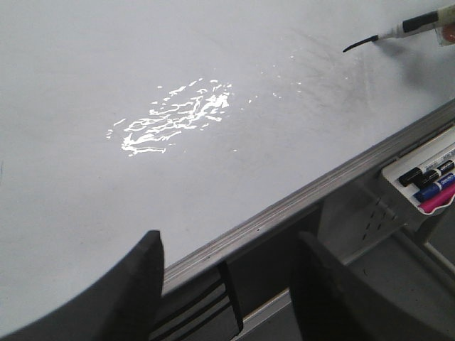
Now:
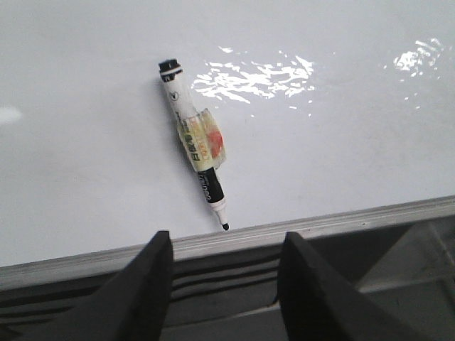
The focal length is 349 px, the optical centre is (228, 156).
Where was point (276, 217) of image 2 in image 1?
[171, 258]
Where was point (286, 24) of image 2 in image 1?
[100, 73]
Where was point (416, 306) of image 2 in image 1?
[383, 269]
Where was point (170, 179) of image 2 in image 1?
[38, 266]
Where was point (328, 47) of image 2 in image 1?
[152, 82]
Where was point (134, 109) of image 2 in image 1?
out of view
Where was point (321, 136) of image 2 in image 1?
[183, 164]
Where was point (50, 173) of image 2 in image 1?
out of view
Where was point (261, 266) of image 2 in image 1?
[201, 303]
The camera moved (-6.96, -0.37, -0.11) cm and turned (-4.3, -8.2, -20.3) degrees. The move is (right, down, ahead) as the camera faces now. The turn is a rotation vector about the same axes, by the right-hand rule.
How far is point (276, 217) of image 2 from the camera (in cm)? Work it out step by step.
In image 1: (171, 258)
Lens distortion: small
Without the rotation = (171, 258) rotated by (4.3, 8.2, 20.3) degrees = (195, 213)
Parallax in x = 195 - 276 = -81 px
Pixels from centre = 195 - 228 = -33 px
Depth = (focal length * move right - pixels from centre * move ahead) / parallax = (349 * (-6.96) - (-33) * (-0.11)) / (-81) = (-2429.04 - 3.63) / (-81) = -2432.67 / (-81) = 30.0 cm
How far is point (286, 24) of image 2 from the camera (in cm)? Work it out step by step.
In image 1: (100, 73)
Lens distortion: small
Without the rotation = (100, 73) rotated by (4.3, 8.2, 20.3) degrees = (191, 18)
Parallax in x = 191 - 286 = -95 px
Pixels from centre = 191 - 228 = -37 px
Depth = (focal length * move right - pixels from centre * move ahead) / parallax = (349 * (-6.96) - (-37) * (-0.11)) / (-95) = (-2429.04 - 4.07) / (-95) = -2433.11 / (-95) = 25.6 cm
